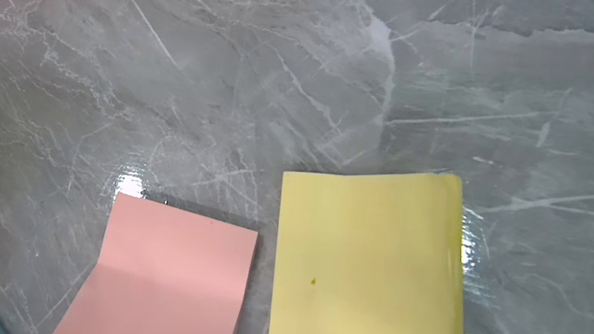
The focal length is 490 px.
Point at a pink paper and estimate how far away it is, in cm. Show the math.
Position in the image: (148, 324)
Opposite edges: (94, 266), (235, 328)
Apparent size = √((235 − 94)² + (328 − 266)²) = 154 px
Physical size ≈ 7.6 cm
Depth = focal length × physical size ÷ apparent size = 490 × 7.6 ÷ 154 = 24.2 cm
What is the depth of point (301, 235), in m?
0.22
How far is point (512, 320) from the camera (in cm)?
19.7
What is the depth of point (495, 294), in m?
0.20
